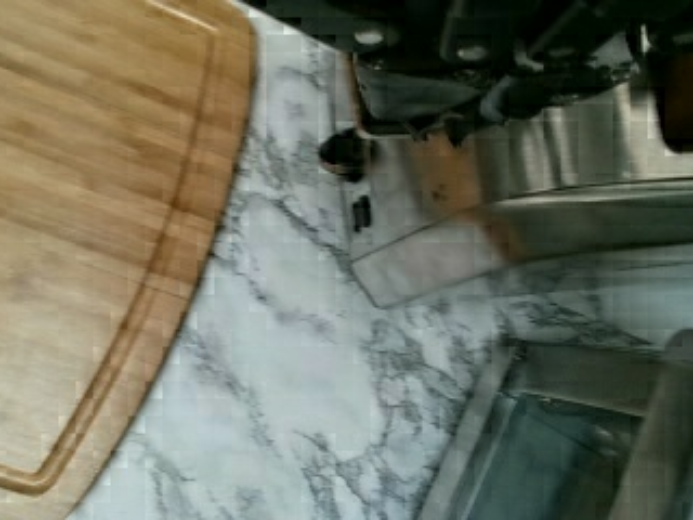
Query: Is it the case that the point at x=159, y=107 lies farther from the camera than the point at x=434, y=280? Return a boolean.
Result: True
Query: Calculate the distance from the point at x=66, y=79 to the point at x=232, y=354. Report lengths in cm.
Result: 17.1 cm.
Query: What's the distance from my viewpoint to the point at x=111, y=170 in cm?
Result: 34.7 cm.
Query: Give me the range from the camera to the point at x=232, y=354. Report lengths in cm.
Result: 36.9 cm.
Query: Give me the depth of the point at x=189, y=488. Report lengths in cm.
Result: 35.3 cm.
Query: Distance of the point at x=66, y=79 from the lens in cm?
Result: 34.6 cm.
